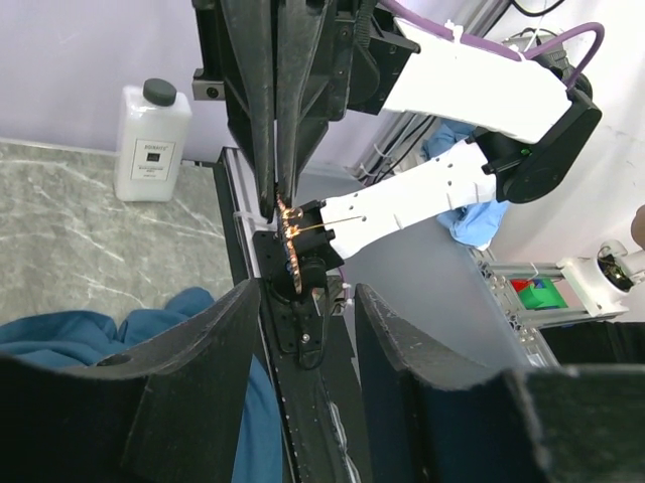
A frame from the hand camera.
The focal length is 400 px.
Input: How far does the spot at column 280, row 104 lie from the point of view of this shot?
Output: 14.4 cm
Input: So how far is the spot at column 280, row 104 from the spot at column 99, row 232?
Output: 45.3 cm
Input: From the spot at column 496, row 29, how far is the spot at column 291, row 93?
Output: 69.4 cm
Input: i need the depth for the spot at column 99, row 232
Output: 50.5 cm
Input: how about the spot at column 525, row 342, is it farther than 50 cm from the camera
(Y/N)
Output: Y
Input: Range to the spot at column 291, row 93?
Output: 14.4 cm
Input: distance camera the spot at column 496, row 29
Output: 67.6 cm
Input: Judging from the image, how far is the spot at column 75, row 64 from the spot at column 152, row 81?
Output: 15.0 cm
